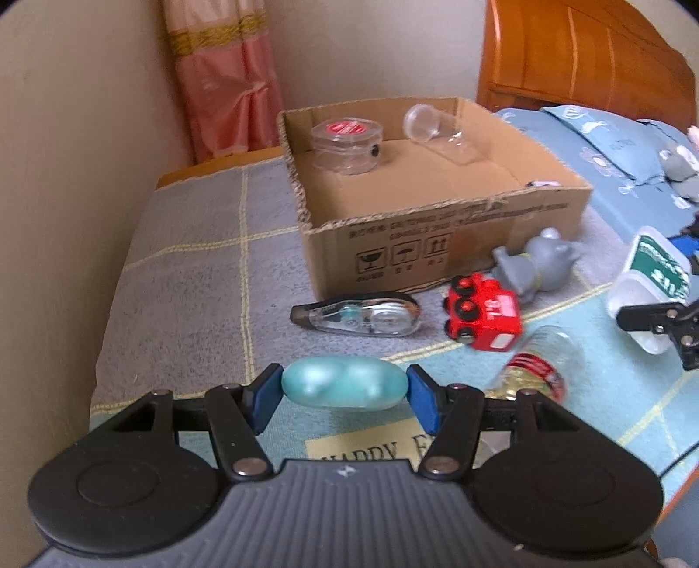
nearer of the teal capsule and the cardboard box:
the teal capsule
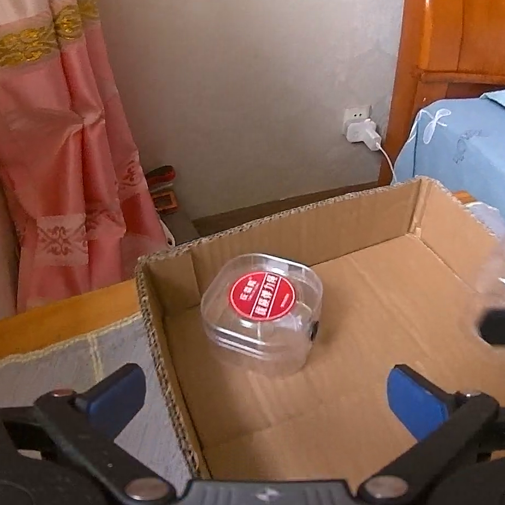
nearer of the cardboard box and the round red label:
the round red label
